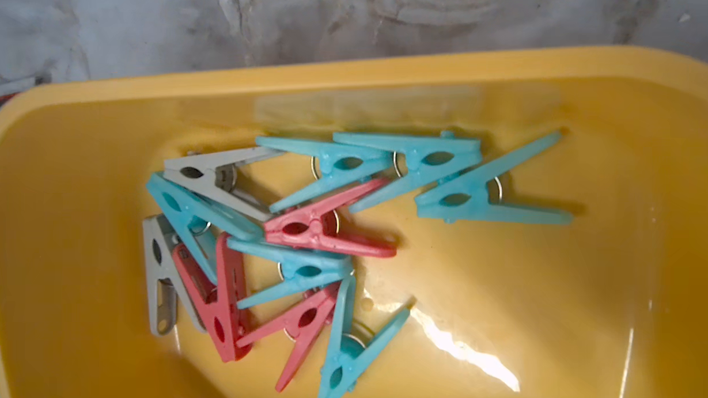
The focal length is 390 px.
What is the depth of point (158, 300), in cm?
18.6
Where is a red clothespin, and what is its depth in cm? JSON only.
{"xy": [299, 228], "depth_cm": 16.5}
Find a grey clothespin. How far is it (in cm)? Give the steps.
Location: (161, 241)
Opposite edges: (146, 218), (175, 322)
Apparent span = √((175 − 146)² + (322 − 218)²) = 108 px
Actual span ≈ 5.1 cm
Depth = focal length × actual span / apparent span = 390 × 5.1 / 108 = 18.4 cm
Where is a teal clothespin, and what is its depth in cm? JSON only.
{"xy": [456, 200], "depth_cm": 14.7}
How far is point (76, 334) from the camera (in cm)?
15.7
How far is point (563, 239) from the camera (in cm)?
14.8
